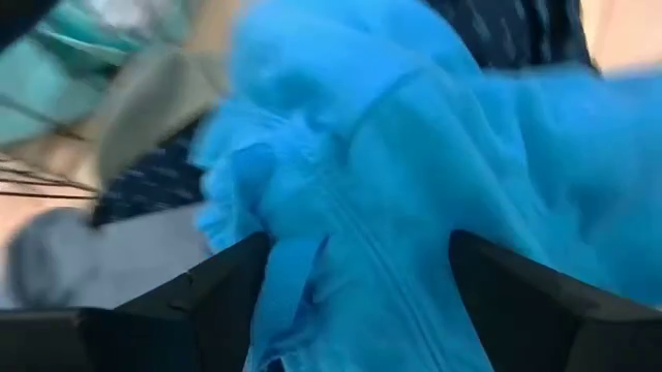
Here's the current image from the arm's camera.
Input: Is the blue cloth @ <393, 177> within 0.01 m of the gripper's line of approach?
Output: No.
